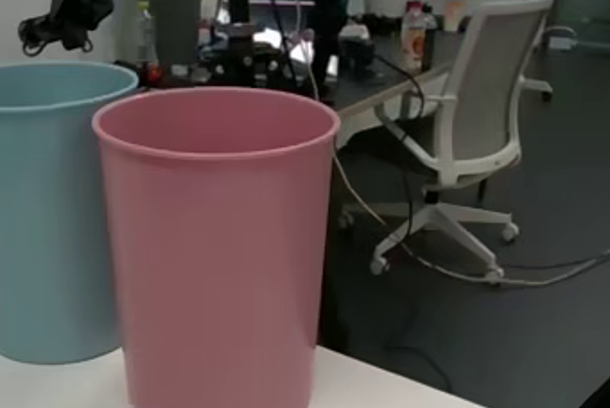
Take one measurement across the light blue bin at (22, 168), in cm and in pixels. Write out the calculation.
Physical size ≈ 26.3 cm
Edge pixels: (32, 63), (32, 362)
Size in the image = 362 - 63 = 299 px
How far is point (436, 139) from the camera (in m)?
2.309
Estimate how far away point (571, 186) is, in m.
3.395
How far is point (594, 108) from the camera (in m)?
4.646
